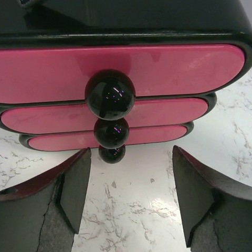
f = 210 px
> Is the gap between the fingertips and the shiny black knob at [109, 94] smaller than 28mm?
Nope.
